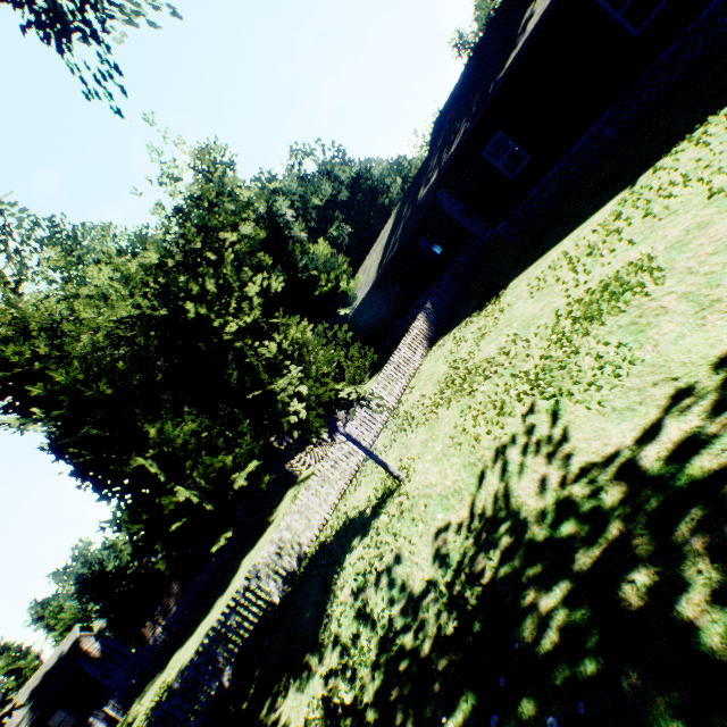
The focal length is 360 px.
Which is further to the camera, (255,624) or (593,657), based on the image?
(255,624)

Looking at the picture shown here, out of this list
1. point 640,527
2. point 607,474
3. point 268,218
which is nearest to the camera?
point 640,527

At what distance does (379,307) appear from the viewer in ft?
97.8

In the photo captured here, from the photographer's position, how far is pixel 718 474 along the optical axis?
3.08 metres

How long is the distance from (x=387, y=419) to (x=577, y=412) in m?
9.40

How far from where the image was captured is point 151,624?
102 feet

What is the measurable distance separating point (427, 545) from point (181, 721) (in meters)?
11.5

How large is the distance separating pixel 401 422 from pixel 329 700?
305 inches

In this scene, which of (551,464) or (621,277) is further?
(621,277)

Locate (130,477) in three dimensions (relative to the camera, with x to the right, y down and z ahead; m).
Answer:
(-13.45, 6.58, 20.94)

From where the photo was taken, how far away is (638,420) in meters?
4.25

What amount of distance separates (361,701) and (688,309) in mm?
6951

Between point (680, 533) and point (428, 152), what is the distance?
18808 millimetres

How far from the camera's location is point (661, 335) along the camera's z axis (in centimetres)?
479

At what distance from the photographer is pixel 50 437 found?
21.4 m

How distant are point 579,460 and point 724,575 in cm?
212

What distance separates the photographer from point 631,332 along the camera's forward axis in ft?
17.4

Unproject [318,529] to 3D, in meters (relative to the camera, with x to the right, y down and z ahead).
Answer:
(-1.52, 5.63, 12.29)

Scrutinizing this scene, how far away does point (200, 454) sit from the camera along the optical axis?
23.5 meters

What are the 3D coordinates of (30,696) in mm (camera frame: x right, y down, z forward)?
(-24320, 24320, 26516)

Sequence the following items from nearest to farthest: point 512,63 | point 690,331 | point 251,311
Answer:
1. point 690,331
2. point 251,311
3. point 512,63

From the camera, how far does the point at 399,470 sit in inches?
374
